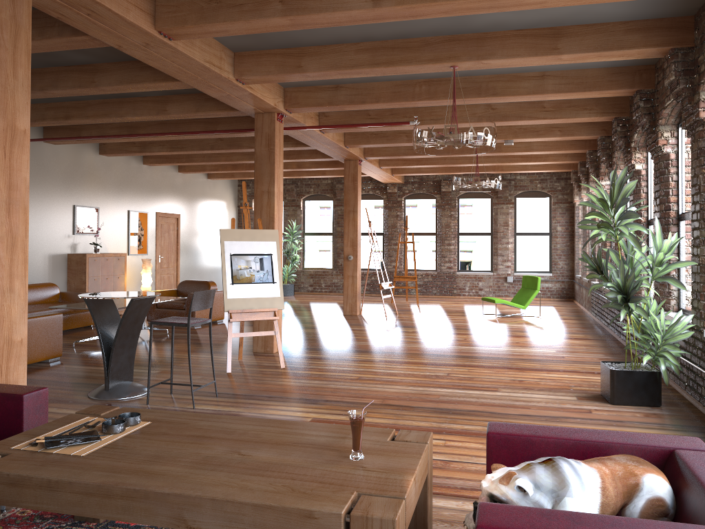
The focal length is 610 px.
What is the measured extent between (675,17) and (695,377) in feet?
10.4

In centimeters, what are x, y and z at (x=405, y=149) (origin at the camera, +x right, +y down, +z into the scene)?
(104, -168, 1184)

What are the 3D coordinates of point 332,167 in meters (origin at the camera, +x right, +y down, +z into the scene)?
(-0.46, -1.54, 13.73)

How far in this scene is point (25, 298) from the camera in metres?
3.78

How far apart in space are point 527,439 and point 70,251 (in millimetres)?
10399

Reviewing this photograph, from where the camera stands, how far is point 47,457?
238 cm

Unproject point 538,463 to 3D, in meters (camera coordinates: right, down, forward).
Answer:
(0.66, 0.81, 2.17)

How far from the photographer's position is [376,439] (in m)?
2.61

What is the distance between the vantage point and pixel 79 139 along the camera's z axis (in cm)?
951

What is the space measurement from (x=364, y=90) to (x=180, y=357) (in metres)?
3.98

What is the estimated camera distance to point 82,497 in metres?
2.13

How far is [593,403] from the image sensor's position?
538cm

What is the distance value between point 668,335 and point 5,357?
16.4ft

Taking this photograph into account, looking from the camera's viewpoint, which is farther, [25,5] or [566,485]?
[25,5]

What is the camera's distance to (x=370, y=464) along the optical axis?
231 cm

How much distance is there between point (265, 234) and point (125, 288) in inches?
239

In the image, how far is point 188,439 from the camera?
2.60 metres

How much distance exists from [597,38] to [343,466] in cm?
471

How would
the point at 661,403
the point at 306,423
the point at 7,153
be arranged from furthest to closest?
1. the point at 661,403
2. the point at 7,153
3. the point at 306,423

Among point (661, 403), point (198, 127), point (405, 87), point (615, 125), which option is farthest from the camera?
point (198, 127)

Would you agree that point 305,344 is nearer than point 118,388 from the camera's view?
No

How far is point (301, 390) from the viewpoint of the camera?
5786 millimetres

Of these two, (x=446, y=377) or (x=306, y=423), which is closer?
(x=306, y=423)
